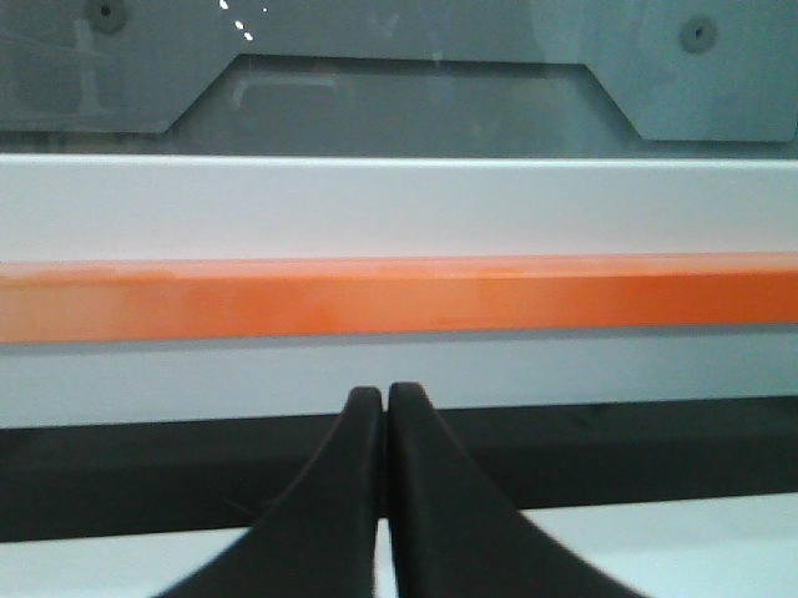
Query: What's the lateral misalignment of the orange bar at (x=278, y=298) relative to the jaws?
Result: Best guess: 3.6 centimeters left.
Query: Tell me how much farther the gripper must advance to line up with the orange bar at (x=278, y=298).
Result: Close to 9.5 centimeters.
